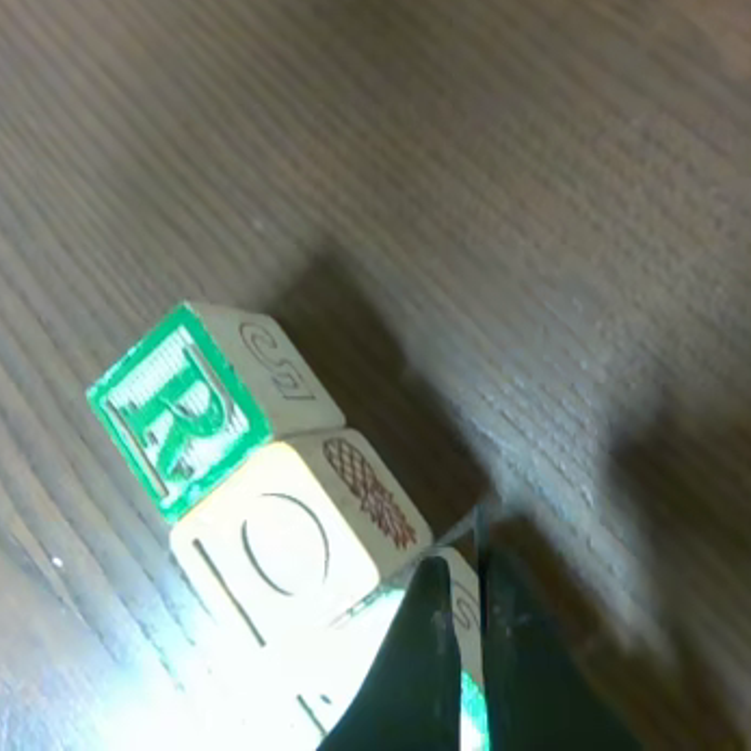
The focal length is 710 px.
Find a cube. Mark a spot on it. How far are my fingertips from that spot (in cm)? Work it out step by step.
Where the fingertips would meet: at (446, 616), depth ~ 9.5 cm
Cube: at (211, 392), depth ~ 12.1 cm
Forward = object depth - fingertip depth = 12.1 - 9.5 = 2.6 cm
Right of the fingertips ~ -4.1 cm
Down from the fingertips ~ -2.9 cm
Distance = sqrt(forward**2 + right**2 + down**2) = sqrt(2.6**2 + (-4.1)**2 + (-2.9)**2) = 5.7 cm
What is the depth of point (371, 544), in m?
0.114
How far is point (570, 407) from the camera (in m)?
0.134
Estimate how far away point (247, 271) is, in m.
0.155
